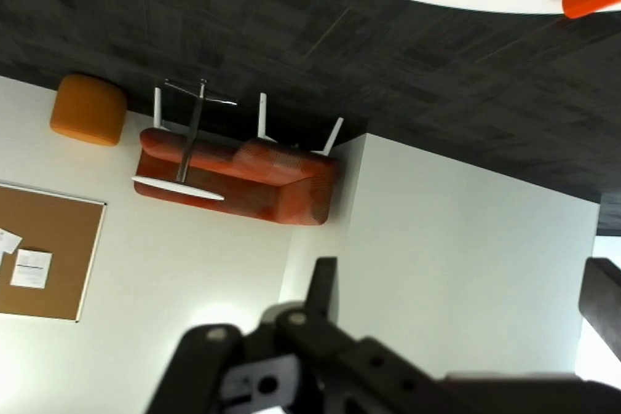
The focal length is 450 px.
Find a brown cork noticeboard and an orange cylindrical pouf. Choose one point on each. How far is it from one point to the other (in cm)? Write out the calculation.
Brown cork noticeboard: at (75, 246), depth: about 518.5 cm
Orange cylindrical pouf: at (88, 111), depth: about 470.0 cm
Offset across the image: about 150.4 cm
Depth offset = 518.5 - 470.0 = 48.5 cm
Straight-line distance = sqrt(offset across the image^2 + depth offset^2) = sqrt(150.4^2 + 48.5^2) = 158.0 cm
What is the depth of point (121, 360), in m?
5.285
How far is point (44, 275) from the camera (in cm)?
507.9
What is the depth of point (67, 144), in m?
5.147
